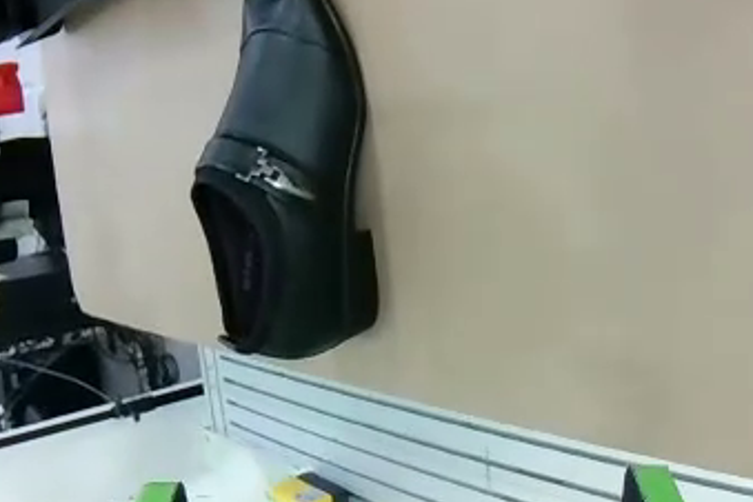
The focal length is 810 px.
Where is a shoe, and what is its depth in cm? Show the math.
Pixel: (272, 196)
Endpoints: (202, 157), (358, 147)
Span in pixels = sqrt((358 - 202)^2 + (157 - 147)^2) = 156 px
Actual span: about 9.9 cm
Depth = focal length * actual span / span in pixels = 810 * 9.9 / 156 = 51.4 cm
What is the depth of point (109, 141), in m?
0.84
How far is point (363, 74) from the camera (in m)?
0.51
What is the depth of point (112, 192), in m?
0.85
